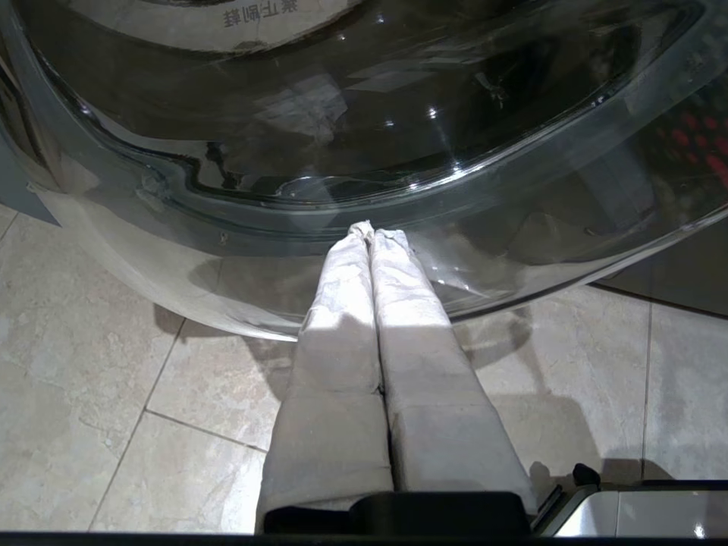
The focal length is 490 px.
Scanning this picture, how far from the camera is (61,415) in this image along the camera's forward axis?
26.71 inches

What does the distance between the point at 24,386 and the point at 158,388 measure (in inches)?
8.12

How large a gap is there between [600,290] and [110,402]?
2.557 ft

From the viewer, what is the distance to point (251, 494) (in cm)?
65.1

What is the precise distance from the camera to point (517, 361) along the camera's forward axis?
2.490 feet

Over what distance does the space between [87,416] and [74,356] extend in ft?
0.32

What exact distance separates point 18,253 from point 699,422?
110.1 cm

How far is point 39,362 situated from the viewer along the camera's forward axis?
0.71m

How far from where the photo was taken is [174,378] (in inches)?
27.98

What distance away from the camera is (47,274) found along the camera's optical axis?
30.40 inches

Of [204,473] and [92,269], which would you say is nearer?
[204,473]

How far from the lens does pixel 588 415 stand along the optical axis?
0.73 m

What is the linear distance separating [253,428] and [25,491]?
327 mm

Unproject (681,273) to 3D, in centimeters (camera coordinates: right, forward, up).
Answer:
(44.7, 72.7, -0.1)

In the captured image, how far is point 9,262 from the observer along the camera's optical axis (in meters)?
0.78

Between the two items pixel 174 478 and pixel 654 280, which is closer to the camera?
pixel 174 478

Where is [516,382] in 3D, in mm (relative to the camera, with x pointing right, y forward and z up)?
(224, 744, -164)

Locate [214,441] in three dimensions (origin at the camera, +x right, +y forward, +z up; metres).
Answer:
(-0.213, 0.676, -0.240)

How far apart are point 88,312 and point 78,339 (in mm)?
45

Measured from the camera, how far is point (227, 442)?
0.68 meters
